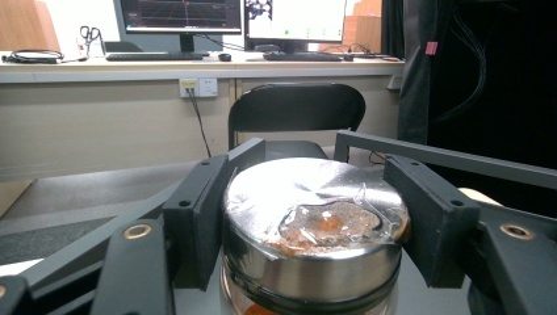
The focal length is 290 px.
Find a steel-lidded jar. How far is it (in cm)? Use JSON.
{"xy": [315, 214], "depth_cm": 8.0}
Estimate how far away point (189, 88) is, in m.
1.37
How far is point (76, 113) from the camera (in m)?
1.26
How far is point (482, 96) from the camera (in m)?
1.28
